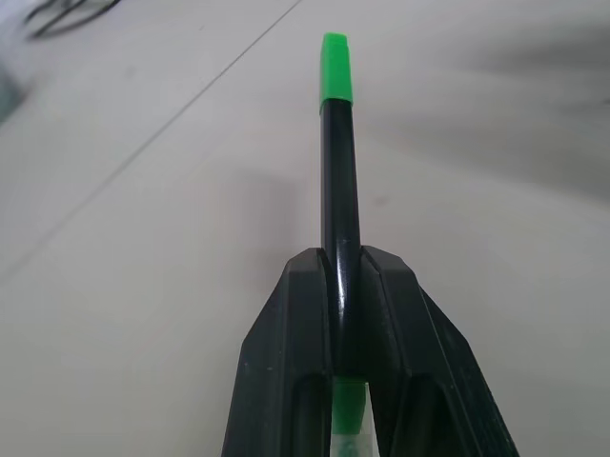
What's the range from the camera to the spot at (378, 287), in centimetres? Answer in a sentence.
The depth is 7.3 centimetres.
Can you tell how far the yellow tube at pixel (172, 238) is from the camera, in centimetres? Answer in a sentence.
I can't spot any yellow tube.
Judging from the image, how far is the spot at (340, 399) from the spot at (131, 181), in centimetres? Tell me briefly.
Roughly 19.6 centimetres in a straight line.
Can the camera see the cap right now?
yes
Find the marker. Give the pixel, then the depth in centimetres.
(338, 182), 10.3 centimetres
